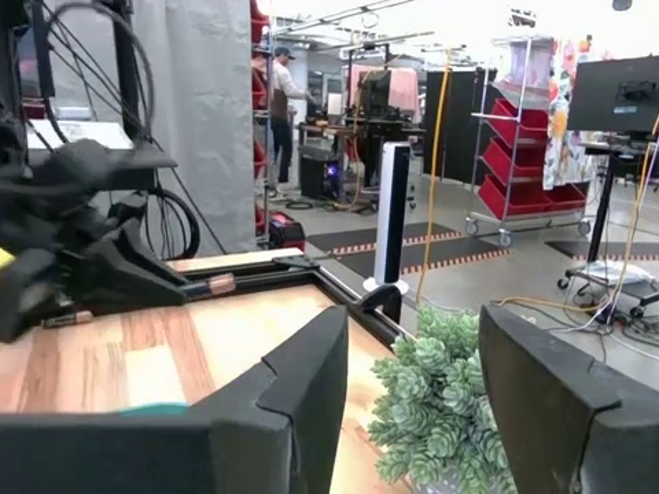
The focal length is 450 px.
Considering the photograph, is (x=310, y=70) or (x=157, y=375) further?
(x=310, y=70)

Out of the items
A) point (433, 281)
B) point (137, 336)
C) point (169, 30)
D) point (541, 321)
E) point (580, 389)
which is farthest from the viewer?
point (433, 281)

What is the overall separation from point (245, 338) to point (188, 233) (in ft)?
3.330

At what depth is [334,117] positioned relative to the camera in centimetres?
513.1

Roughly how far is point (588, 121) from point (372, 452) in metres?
2.879

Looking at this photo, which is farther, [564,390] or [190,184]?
[190,184]

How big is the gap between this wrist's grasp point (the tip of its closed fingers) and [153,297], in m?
0.308

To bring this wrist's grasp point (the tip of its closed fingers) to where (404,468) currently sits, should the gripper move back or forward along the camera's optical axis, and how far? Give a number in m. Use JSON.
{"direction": "forward", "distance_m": 0.157}

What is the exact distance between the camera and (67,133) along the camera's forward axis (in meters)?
1.071

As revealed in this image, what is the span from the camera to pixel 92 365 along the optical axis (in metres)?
0.477

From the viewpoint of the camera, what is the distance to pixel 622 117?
240.3cm

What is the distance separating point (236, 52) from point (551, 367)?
92.29 inches

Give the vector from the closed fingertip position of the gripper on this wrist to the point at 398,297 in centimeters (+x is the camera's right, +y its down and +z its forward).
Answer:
(7.6, 5.0, 50.1)

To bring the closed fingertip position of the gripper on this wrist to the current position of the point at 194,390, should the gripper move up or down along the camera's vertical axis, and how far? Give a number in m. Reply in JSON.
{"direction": "down", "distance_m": 0.119}

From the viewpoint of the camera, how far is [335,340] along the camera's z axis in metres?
0.088

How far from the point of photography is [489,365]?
0.095m

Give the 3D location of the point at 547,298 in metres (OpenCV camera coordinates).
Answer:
(1.458, 0.345, 2.851)

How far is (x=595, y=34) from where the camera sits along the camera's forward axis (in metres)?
3.437

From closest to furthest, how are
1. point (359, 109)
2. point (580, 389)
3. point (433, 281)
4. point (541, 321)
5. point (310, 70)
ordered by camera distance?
point (580, 389) < point (541, 321) < point (433, 281) < point (359, 109) < point (310, 70)

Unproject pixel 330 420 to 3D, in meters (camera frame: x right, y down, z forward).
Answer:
(0.000, 0.035, 0.089)

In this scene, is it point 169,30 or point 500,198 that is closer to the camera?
point 169,30

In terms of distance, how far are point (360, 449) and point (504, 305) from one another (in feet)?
8.632

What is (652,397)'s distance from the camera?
5.8 cm

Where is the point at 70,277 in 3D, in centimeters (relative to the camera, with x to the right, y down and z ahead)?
(-18.4, 2.2, 33.3)

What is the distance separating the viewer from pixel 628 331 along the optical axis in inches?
97.30

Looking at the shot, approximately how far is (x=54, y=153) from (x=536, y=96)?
388.6cm

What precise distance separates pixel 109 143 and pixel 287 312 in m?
0.698
